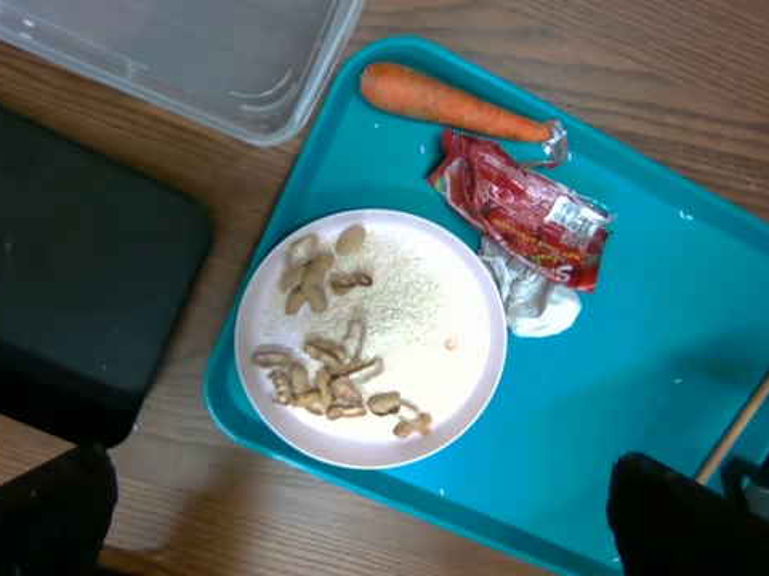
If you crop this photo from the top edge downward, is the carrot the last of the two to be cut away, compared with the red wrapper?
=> No
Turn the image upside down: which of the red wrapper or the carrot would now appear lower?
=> The carrot
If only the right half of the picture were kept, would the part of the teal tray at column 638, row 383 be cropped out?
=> No
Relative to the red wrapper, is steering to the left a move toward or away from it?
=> Away from
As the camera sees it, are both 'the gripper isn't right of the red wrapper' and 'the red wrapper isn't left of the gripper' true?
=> Yes
